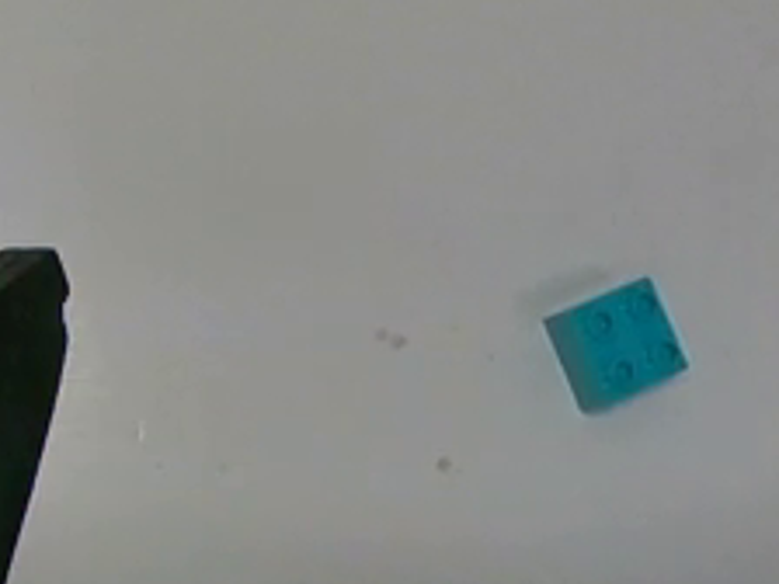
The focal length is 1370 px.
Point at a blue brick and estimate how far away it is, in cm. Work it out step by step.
Pixel: (613, 345)
Edge pixels: (566, 369), (668, 323)
Apparent size = sqrt((668 - 566)^2 + (369 - 323)^2) = 112 px
Actual size: about 3.4 cm
Distance = focal length * actual size / apparent size = 1370 * 3.4 / 112 = 41.6 cm
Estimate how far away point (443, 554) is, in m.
0.398
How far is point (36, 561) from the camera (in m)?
0.361
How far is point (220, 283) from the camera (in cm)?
39.7
